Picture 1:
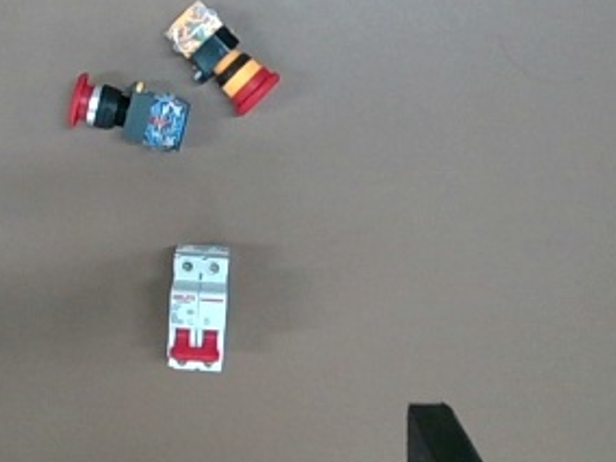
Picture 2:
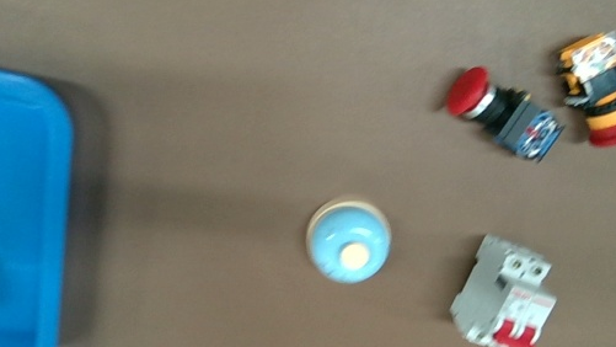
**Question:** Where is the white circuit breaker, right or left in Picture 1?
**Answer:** left

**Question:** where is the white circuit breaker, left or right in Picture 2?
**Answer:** right

